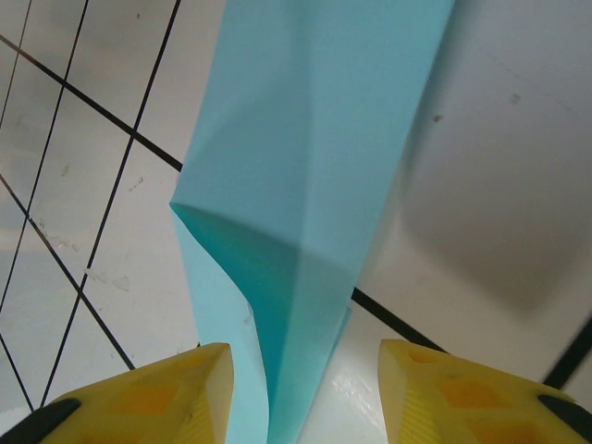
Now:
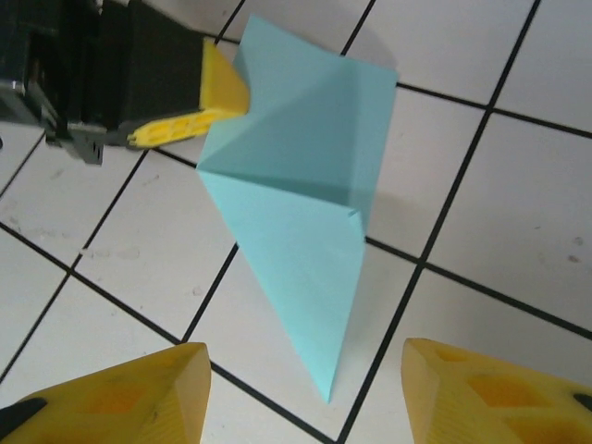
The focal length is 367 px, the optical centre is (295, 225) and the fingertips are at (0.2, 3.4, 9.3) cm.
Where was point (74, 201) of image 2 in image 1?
[78, 205]
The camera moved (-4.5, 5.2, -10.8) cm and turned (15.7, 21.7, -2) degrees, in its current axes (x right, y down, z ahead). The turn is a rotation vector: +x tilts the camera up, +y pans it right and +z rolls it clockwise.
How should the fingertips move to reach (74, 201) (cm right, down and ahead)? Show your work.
Match in image 1: (78, 205)
Lens distortion: small
Without the rotation = (78, 205) rotated by (-15.7, -21.7, 2) degrees = (-191, 307)
Disparity in x = -191 - 74 = -265 px
Pixels from centre = -191 - 295 = -486 px
Depth = (focal length * move right - pixels from centre * move ahead) / disparity = (367 * (-4.5) - (-486) * (-10.8)) / (-265) = (-1651.5 - 5248.8) / (-265) = -6900.3 / (-265) = 26.0 cm
Right of the camera ≈ -15.9 cm
Down from the camera ≈ -1.8 cm
Offset = (right, down, depth) - fingertips = (-15.9, -1.8, 26.0) - (0.2, 3.4, 9.3) = (-16.1, -5.2, 16.7) cm
Between the fingers? no
